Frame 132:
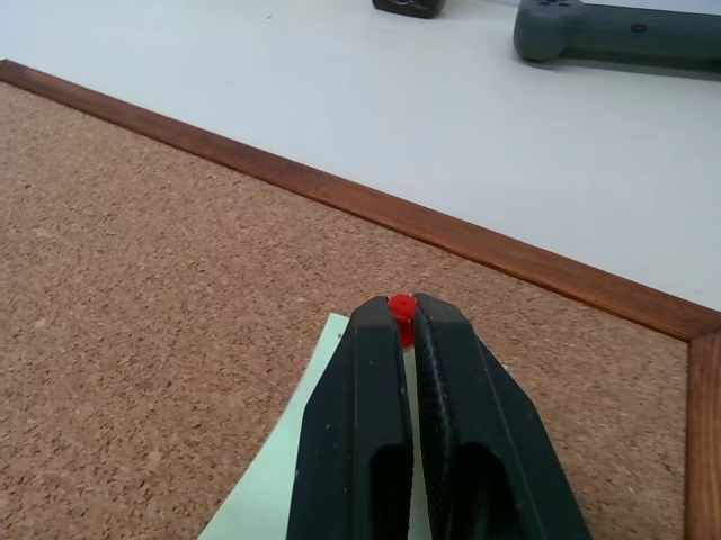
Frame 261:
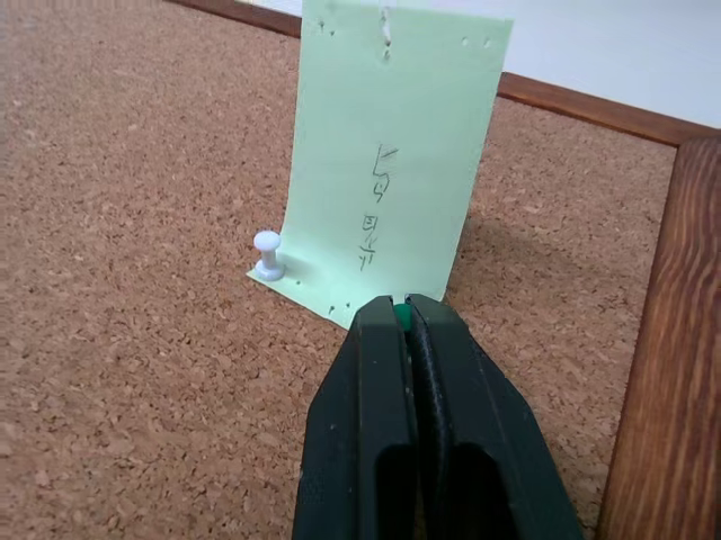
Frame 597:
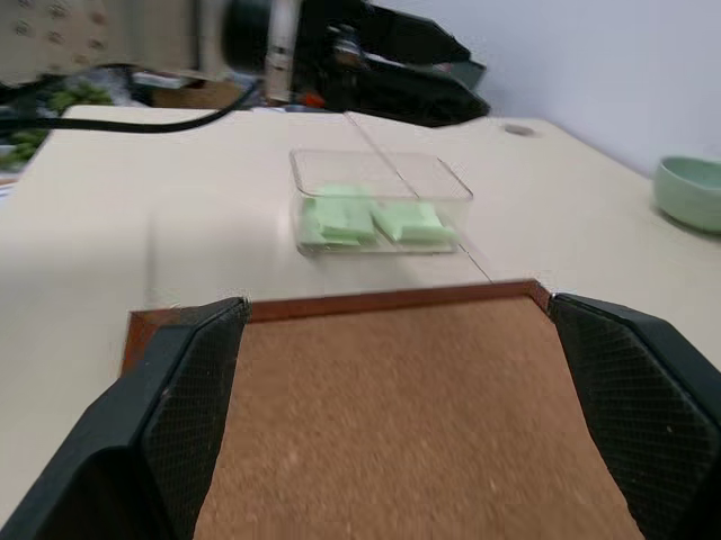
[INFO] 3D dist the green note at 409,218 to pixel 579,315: 321 mm
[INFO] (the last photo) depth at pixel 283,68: 218 mm
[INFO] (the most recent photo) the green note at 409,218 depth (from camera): 405 mm
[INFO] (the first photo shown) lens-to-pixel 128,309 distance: 139 mm
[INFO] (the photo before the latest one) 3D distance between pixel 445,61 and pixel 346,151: 30 mm
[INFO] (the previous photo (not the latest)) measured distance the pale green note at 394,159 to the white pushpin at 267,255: 40 mm
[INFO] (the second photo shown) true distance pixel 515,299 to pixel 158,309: 93 mm
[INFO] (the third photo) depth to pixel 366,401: 235 mm
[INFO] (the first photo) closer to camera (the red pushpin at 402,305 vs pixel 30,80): The red pushpin at 402,305
